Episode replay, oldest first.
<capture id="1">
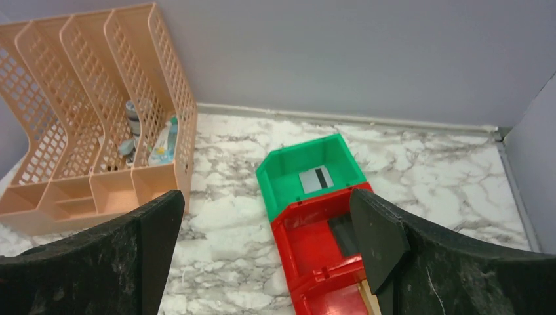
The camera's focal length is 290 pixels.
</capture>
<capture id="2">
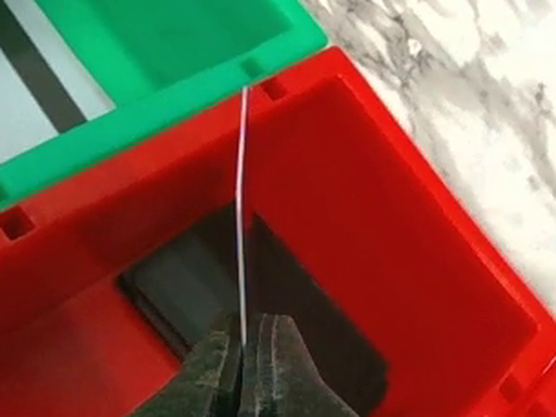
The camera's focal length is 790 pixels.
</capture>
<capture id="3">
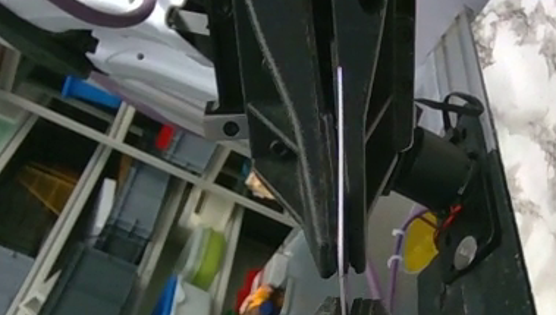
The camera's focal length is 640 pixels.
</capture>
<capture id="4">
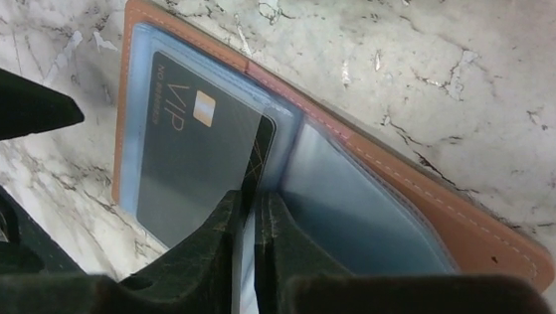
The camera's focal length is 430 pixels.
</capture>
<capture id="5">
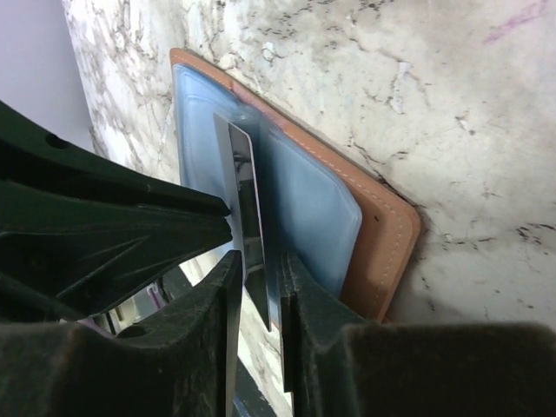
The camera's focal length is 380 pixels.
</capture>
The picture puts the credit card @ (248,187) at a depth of 151 millimeters.
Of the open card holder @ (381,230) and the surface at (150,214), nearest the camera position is the open card holder @ (381,230).
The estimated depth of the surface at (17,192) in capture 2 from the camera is 185 millimeters.
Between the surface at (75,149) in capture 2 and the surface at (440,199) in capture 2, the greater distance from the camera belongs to the surface at (440,199) in capture 2.
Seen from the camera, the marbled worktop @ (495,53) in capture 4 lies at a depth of 95 millimeters.
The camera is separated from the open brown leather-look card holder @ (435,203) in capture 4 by 114 millimeters.
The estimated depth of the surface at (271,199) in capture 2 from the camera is 288 millimeters.
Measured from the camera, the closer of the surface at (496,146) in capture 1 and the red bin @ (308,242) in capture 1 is the red bin @ (308,242) in capture 1.
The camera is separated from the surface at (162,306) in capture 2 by 264 millimeters.
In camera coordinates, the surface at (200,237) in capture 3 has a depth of 2790 millimeters.
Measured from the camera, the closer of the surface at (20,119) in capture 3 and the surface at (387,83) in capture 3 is the surface at (387,83) in capture 3.
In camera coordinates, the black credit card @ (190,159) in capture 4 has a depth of 162 millimeters.
